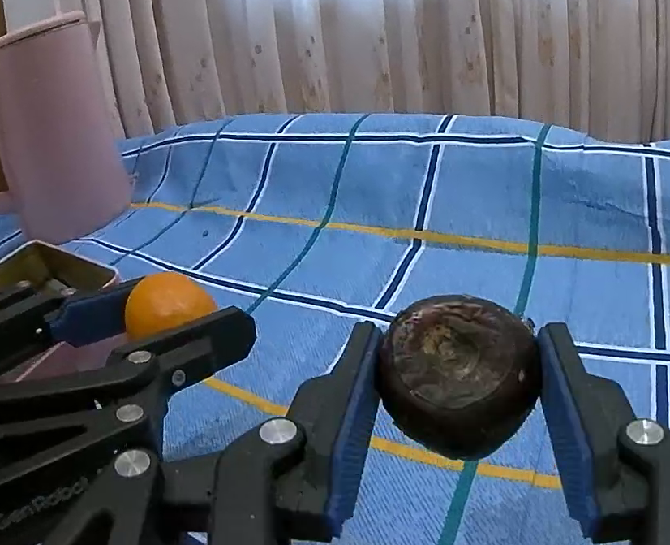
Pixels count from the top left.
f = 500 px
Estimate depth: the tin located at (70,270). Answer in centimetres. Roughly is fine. 32 centimetres
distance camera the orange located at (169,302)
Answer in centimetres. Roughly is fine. 17 centimetres
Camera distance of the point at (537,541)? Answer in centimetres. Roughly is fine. 15 centimetres
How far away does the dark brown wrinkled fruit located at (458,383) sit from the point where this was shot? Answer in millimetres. 105 millimetres
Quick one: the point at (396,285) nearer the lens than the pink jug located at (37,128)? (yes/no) Yes
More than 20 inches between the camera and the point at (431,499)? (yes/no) No
